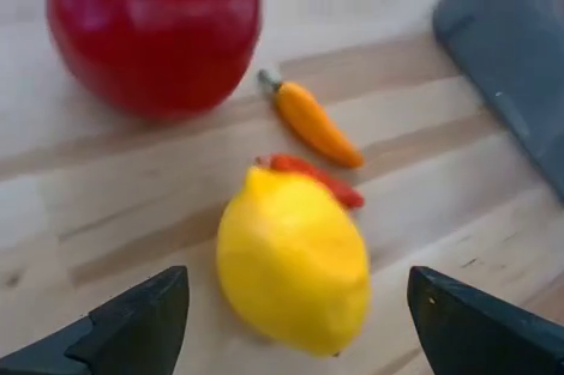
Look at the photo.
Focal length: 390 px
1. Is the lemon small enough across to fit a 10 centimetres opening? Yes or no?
Yes.
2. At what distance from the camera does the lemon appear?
12.0 centimetres.
